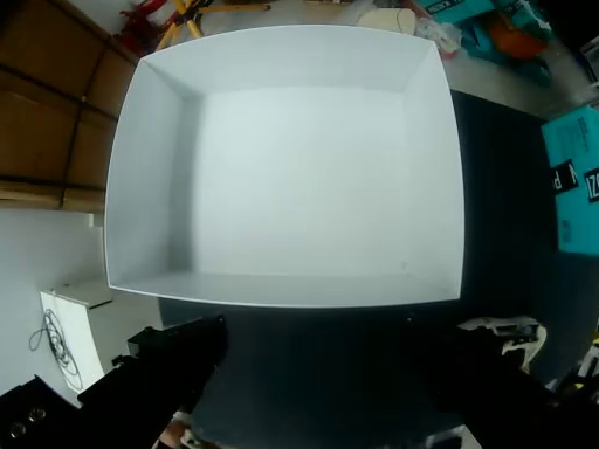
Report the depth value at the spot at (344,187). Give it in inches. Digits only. 13.4
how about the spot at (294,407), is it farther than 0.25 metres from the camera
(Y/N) Y.
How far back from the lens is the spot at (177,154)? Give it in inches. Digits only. 14.1
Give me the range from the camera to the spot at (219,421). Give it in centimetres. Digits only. 34.7
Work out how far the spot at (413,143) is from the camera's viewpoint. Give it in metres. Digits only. 0.309
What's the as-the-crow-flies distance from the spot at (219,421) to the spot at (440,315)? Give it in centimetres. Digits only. 45.1
